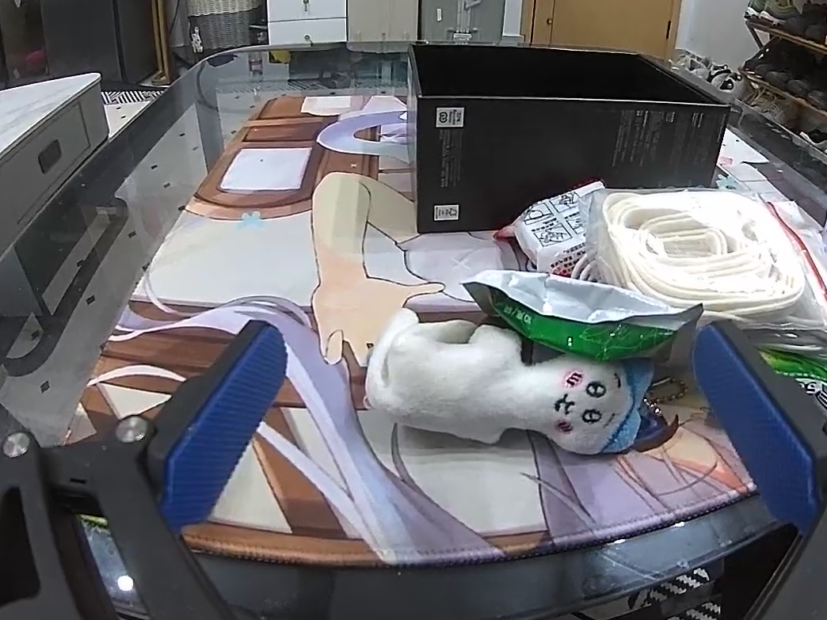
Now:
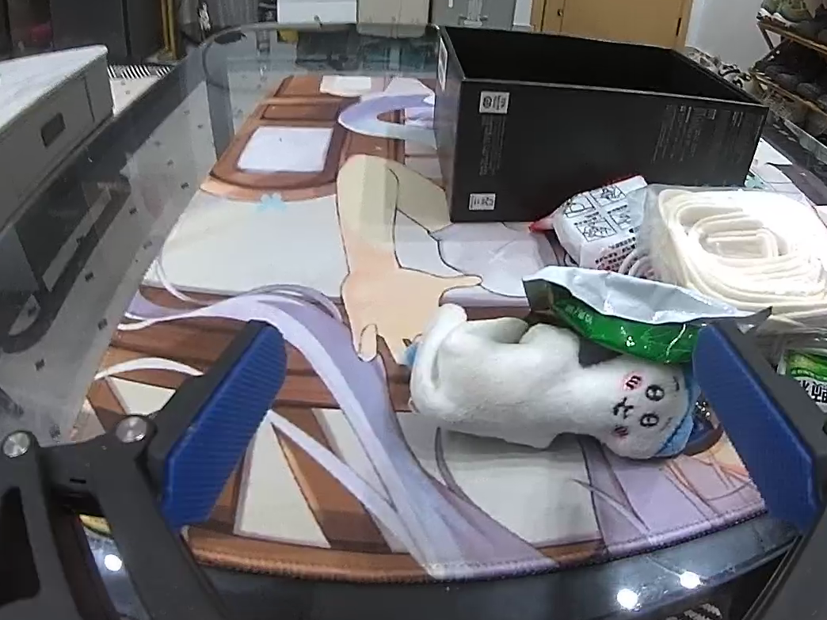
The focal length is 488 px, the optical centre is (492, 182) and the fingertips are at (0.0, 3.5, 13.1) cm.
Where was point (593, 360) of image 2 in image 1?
[538, 358]
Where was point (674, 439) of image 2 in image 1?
[620, 435]
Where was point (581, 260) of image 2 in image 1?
[539, 265]
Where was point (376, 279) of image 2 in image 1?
[345, 289]
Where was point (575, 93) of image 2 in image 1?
[529, 104]
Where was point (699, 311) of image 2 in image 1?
[634, 309]
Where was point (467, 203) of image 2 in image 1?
[432, 214]
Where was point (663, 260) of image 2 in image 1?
[606, 262]
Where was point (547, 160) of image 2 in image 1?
[511, 169]
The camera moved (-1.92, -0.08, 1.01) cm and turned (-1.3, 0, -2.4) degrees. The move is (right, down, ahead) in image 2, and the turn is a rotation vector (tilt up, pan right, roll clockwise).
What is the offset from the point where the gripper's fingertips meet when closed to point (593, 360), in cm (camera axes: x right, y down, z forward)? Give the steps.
In image 1: (538, 358)
Lens distortion: too large to triangulate
Depth by eye ~ 14.0 cm
Right of the camera ~ 3.1 cm
Down from the camera ~ 5.4 cm
From the fingertips = (right, down, depth) - fingertips = (3.1, 5.4, 14.0) - (0.0, 3.5, 13.1) = (3.1, 1.9, 0.9) cm
Between the fingers? no
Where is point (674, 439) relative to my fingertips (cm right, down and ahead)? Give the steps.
In image 1: (620, 435)
Lens distortion: too large to triangulate
Depth by eye ~ 13.1 cm
Right of the camera ~ 5.7 cm
Down from the camera ~ 8.1 cm
From the fingertips = (right, down, depth) - fingertips = (5.7, 8.1, 13.1) - (0.0, 3.5, 13.1) = (5.7, 4.6, 0.0) cm
Between the fingers? no
